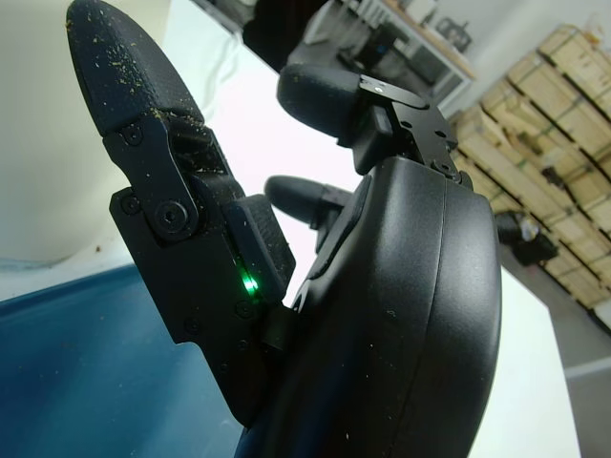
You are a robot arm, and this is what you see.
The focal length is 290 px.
Which is nearest the camera out of the spot at pixel (118, 211) and the spot at pixel (59, 158)?

the spot at pixel (118, 211)

Which has the larger distance to the camera, the spot at pixel (407, 265) or the spot at pixel (535, 185)?

the spot at pixel (535, 185)

Is the spot at pixel (106, 50) or is the spot at pixel (497, 155) the farther one from the camera?

the spot at pixel (497, 155)

Does the spot at pixel (471, 341) sit beyond the 40 millimeters mark from the camera?

yes

The spot at pixel (118, 211) to the spot at pixel (535, 185), how far (millimetres)?

3077 millimeters

Compute the norm of the vector from the spot at pixel (497, 155) to the spot at pixel (59, 158). Answer in millimetres.

2861 millimeters

how far the spot at pixel (407, 265) from the spot at pixel (106, 50)
Answer in millimetres.

84 millimeters

